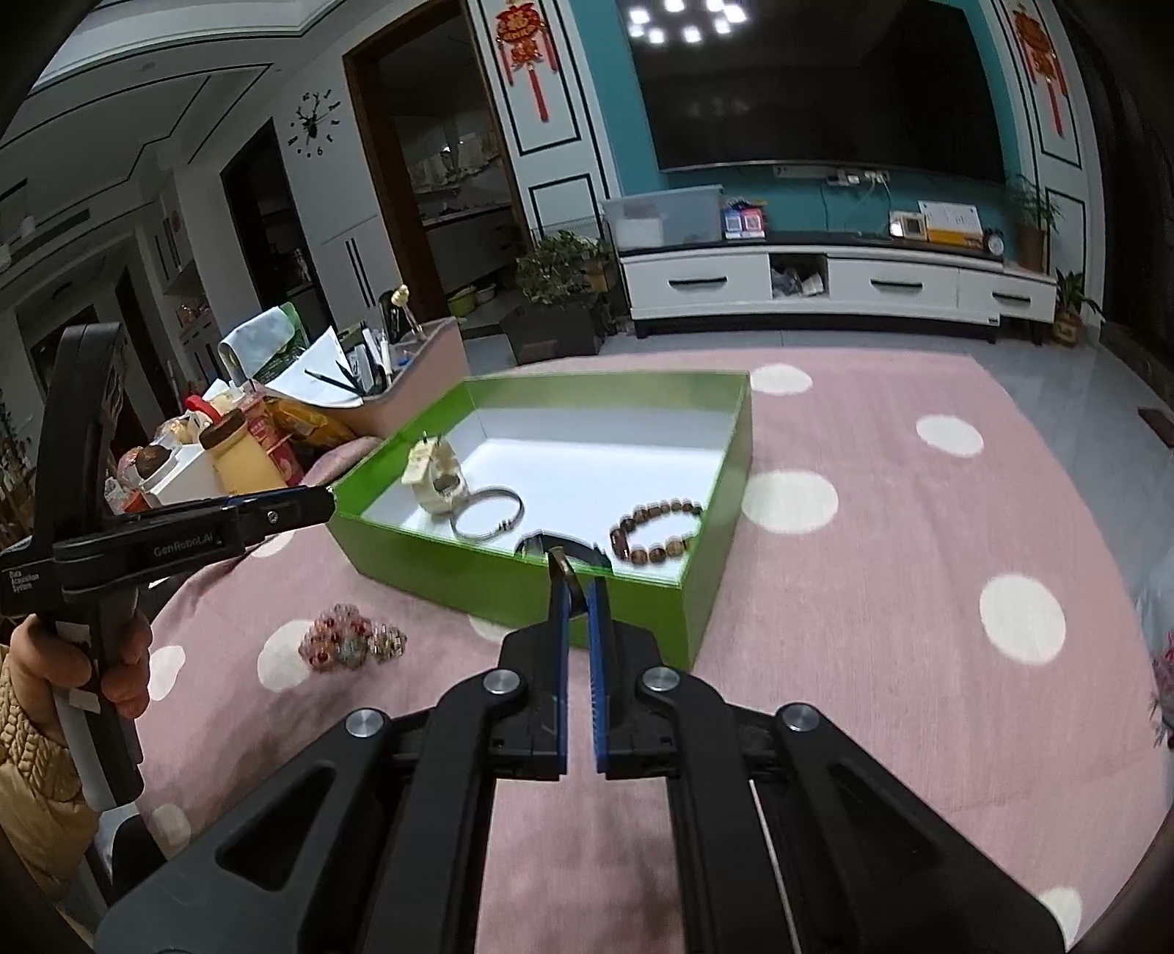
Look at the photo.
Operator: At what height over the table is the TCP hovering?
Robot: approximately 111 mm
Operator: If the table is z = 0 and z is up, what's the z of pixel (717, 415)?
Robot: approximately 35 mm
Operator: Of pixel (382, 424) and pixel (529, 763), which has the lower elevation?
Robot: pixel (382, 424)
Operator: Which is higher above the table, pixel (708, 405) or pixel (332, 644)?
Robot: pixel (708, 405)
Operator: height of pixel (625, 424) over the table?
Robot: approximately 23 mm
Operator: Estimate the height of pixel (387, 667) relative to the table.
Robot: approximately 0 mm
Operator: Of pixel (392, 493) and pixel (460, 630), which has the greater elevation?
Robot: pixel (392, 493)
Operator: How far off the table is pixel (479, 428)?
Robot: approximately 15 mm
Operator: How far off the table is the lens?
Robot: approximately 214 mm
